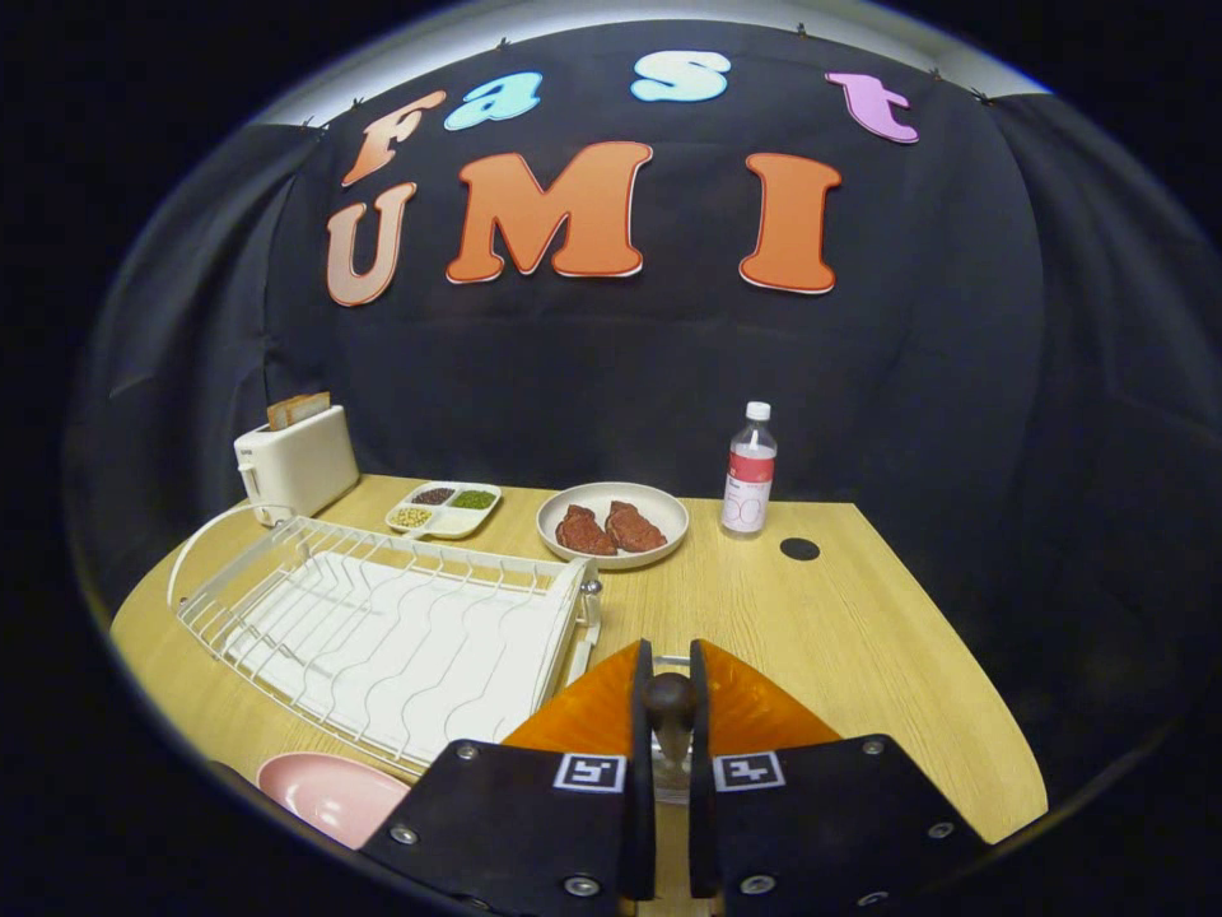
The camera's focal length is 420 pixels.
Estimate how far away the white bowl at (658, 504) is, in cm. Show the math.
Physical size ~ 19.3 cm
Edge pixels: (537, 526), (688, 526)
Size in the image = 688 - 537 = 151 px
Depth = focal length * physical size / size in the image = 420 * 19.3 / 151 = 53.7 cm
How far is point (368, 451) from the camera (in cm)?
72.7
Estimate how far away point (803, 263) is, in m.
0.52
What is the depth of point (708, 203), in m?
0.49
